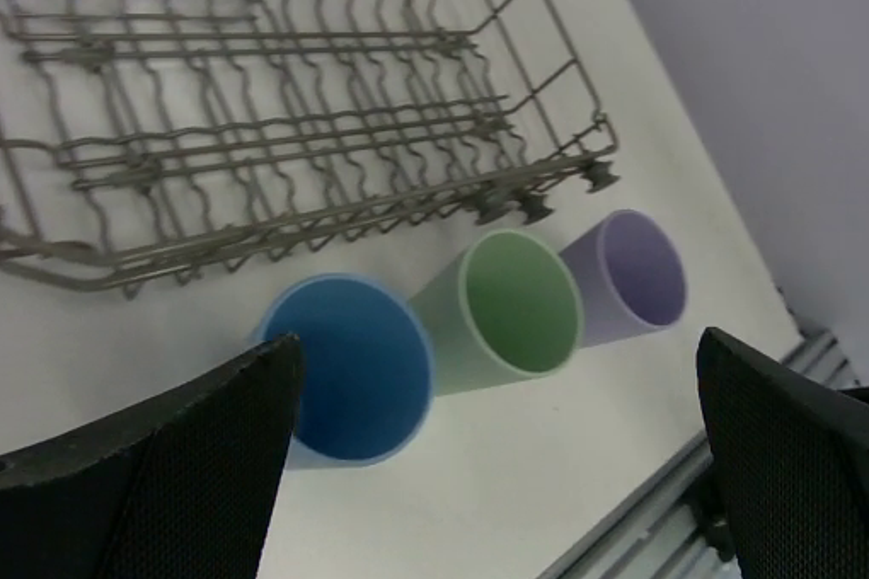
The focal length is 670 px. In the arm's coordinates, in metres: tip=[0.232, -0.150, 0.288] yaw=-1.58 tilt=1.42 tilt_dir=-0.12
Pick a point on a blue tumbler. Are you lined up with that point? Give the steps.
Blue tumbler: pixel (351, 366)
Spot straight below the gripper: (182, 507)
Gap right in the picture ≈ 0.056 m
Gap up in the picture ≈ 0.069 m
Picture right, in the arm's axes = (cos(yaw), sin(yaw)) = (cos(-1.58), sin(-1.58)) = (-0.009, -1.000)
Picture up, in the arm's axes = (-sin(yaw), cos(yaw)) = (1.000, -0.009)
Move = gap right × picture right + gap up × picture up = 0.056 × (-0.009, -1.000) + 0.069 × (1.000, -0.009) = (0.068, -0.057) m
Target = tip + move = (0.232, -0.150) + (0.068, -0.057) = (0.300, -0.207) m
Length of the move = √(0.068² + (-0.057)²) = 0.089 m
Lined up (within 0.02 m)? 0.089 ≥ 0.02, so no
